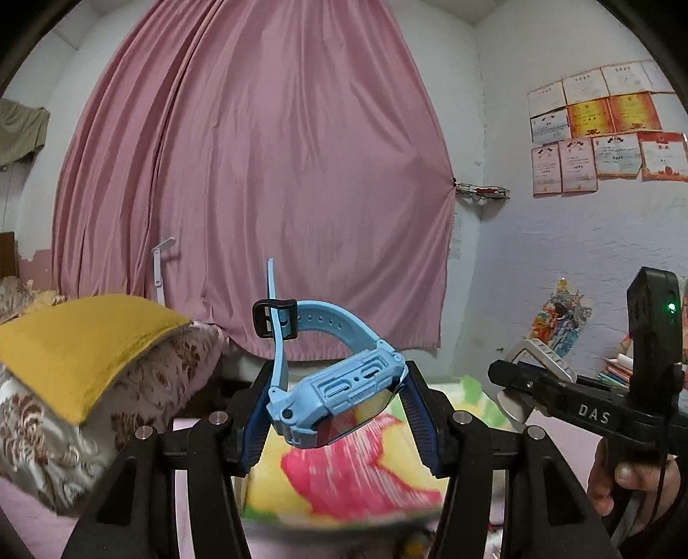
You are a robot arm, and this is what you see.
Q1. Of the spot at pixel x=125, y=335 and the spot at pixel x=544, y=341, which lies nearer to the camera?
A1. The spot at pixel x=125, y=335.

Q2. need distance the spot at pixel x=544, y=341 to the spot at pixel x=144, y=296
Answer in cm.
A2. 196.6 cm.

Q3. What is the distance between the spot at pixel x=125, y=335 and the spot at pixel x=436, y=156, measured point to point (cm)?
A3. 154.4 cm.

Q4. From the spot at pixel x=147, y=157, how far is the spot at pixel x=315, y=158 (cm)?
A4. 89.6 cm.

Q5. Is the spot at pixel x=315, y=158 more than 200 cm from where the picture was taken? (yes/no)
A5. No.

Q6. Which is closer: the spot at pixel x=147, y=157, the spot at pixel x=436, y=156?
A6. The spot at pixel x=147, y=157.

